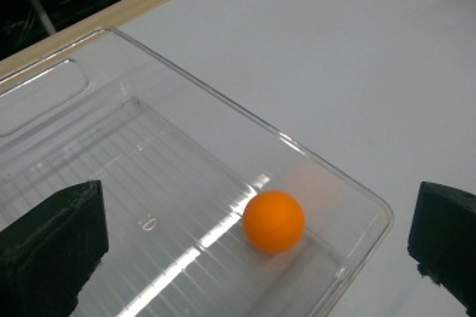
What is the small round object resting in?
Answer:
A clear plastic tray
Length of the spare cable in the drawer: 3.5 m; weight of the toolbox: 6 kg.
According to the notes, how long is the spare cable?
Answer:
The spare cable is 3.5 m long.
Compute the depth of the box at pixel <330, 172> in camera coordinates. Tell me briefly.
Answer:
Looking through the camera, the box at pixel <330, 172> is about 24.8 cm away.
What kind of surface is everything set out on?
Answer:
It is a plain, pale grey or white tabletop.
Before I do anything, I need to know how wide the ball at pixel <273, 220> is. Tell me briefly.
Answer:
The ball at pixel <273, 220> has a width of 3.8 cm.
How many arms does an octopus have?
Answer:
An octopus has eight arms.
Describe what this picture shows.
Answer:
An orange ball sits near the corner of a clear plastic tray, with two dark gripper fingers at the left and right edges of the view.
